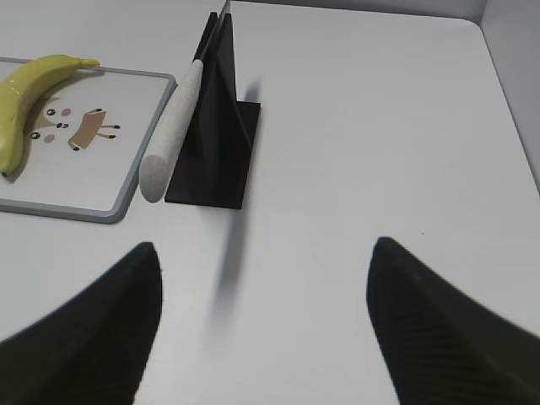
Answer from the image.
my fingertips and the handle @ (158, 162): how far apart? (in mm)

Estimated at 154 millimetres.

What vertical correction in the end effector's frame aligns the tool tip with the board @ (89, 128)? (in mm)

The up/down move of the end effector in its own frame that lines it up with the board @ (89, 128) is 59 millimetres down.

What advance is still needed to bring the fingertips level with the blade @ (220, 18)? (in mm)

It's 324 millimetres.

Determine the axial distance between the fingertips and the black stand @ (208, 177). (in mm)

Roughly 252 millimetres.

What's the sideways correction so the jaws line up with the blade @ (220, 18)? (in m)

It comes to 0.038 metres left.

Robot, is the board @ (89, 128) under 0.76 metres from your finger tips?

yep

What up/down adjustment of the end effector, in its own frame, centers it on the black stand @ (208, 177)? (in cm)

The gripper's vertical error to the black stand @ (208, 177), expressed in its own frame, is 7.6 centimetres down.

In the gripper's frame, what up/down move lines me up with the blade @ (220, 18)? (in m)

For the arm to point straight at the blade @ (220, 18), its up/down shift in the gripper's frame is 0.055 metres up.

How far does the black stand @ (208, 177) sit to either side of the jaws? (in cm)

5.0 centimetres left to line up with the black stand @ (208, 177).

